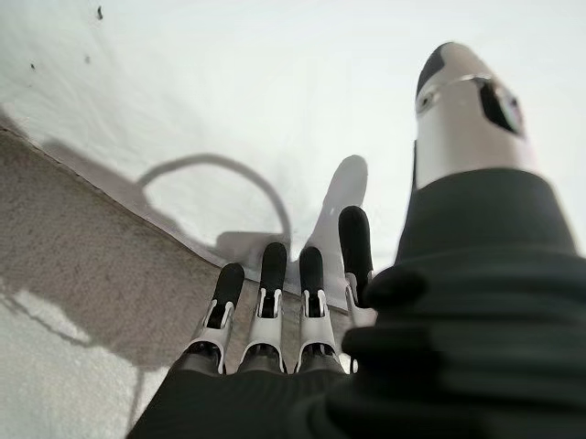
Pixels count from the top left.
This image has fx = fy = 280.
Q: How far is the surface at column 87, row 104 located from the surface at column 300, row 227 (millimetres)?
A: 144
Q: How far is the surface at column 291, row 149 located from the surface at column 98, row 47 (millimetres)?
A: 122
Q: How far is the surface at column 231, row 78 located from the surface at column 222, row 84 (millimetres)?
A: 7
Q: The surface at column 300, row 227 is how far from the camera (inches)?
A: 6.6
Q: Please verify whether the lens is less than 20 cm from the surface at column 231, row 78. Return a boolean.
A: True
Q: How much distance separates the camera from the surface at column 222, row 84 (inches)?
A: 6.6
